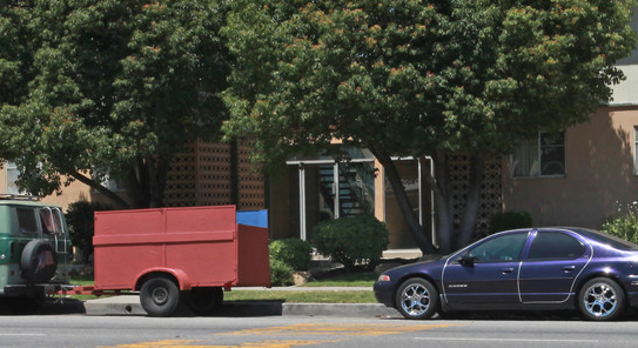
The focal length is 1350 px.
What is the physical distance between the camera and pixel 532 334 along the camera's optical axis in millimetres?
16317

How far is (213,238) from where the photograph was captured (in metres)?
20.6

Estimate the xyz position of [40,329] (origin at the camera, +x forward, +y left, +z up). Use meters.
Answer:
(19.24, 3.82, -2.13)

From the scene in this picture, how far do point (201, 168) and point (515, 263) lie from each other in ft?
58.4

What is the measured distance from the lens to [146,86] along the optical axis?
2894cm

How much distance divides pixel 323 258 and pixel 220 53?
5095 millimetres

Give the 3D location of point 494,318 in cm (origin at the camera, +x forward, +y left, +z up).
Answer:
(1943, -251, -206)

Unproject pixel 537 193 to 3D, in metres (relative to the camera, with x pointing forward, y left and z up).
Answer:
(30.24, -4.91, -0.45)

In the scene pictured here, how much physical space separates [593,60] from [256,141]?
6.98 meters

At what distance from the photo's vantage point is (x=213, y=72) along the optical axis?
30.1m

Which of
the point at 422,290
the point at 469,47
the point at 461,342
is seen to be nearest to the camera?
the point at 461,342

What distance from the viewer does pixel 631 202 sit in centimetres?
2896

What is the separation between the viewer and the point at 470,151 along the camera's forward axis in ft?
87.5

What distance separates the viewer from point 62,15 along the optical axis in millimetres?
29163

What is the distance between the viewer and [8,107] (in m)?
28.9

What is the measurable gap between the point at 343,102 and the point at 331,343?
31.7ft

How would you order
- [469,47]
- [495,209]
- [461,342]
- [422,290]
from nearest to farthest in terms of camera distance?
[461,342]
[422,290]
[469,47]
[495,209]

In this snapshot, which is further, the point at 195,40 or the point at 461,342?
the point at 195,40

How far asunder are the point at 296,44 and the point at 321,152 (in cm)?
408

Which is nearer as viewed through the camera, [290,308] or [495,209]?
[290,308]

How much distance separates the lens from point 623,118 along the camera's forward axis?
95.3ft

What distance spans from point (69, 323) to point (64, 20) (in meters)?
10.2

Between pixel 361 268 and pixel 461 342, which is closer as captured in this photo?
pixel 461 342
